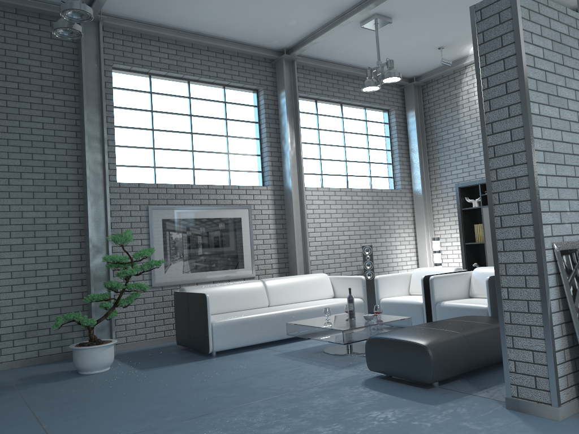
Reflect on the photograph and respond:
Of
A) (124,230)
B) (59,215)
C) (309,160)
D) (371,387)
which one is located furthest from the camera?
(309,160)

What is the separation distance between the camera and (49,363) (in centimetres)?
541

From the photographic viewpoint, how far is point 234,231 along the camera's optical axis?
22.7 feet

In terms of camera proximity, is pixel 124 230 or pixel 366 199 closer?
pixel 124 230

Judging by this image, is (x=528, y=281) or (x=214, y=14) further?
(x=214, y=14)

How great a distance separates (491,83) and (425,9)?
12.7ft

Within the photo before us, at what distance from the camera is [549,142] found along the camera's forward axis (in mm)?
2994

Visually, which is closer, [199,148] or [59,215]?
[59,215]

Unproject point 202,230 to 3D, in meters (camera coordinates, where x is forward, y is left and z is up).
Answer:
(6.65, 1.15, -0.18)

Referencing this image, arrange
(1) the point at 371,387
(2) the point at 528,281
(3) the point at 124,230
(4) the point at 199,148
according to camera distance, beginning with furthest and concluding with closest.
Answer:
(4) the point at 199,148, (3) the point at 124,230, (1) the point at 371,387, (2) the point at 528,281

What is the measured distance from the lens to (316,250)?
773 cm

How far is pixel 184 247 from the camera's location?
648 cm

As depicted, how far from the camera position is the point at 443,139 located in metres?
8.80

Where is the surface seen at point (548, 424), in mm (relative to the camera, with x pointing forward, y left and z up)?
(2717, -1402, -1126)

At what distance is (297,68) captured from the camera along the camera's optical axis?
7.86 meters

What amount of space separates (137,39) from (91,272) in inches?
119

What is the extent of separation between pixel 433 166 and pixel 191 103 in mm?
4483

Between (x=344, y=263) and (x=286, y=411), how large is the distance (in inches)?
192

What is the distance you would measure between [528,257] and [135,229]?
15.2ft

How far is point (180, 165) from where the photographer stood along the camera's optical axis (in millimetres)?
6787

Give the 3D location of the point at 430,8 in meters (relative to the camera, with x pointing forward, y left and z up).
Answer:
(6.39, -1.79, 2.66)

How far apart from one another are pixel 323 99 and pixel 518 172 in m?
5.68

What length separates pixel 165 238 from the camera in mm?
6346
